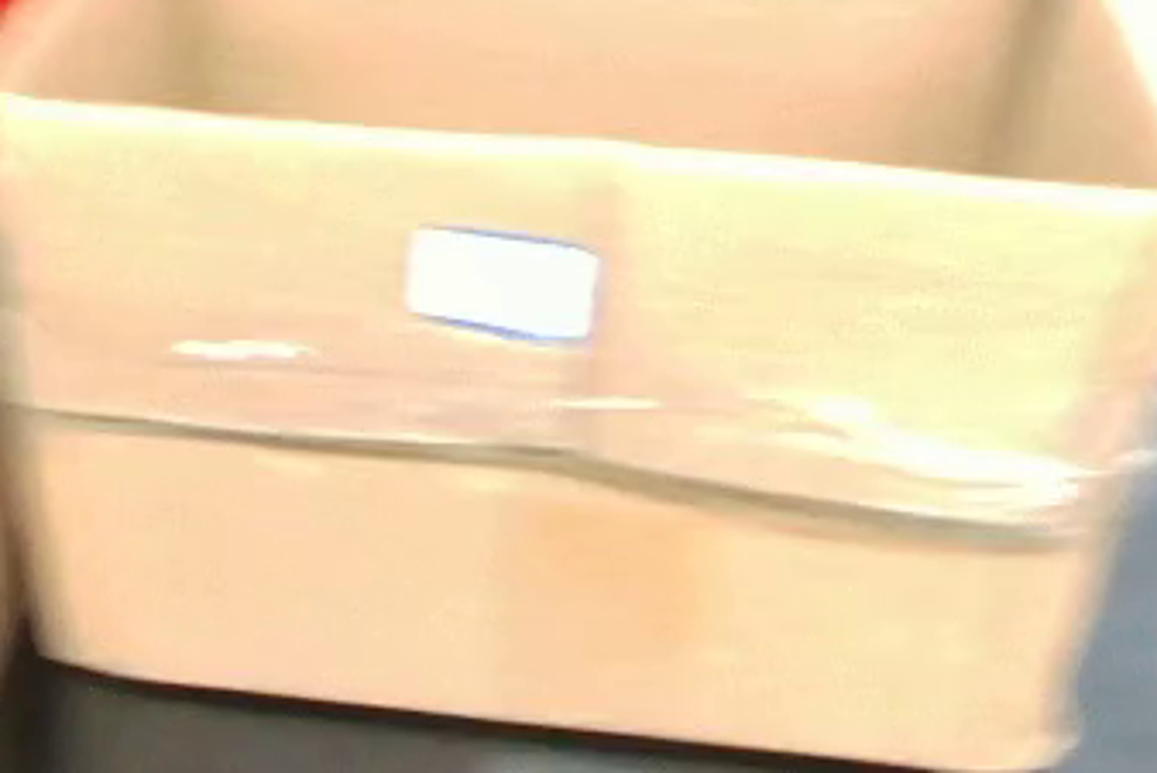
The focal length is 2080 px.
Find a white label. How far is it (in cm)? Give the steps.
Location: (509, 286)
Endpoints: (406, 273), (597, 296)
Apparent size = √((597 − 406)² + (296 − 273)²) = 192 px
Physical size ≈ 4.4 cm
Distance from the camera = focal length × physical size / apparent size = 2080 × 4.4 / 192 = 47.7 cm
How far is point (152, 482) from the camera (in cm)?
53.1
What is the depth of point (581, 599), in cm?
54.1
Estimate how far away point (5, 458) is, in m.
0.569
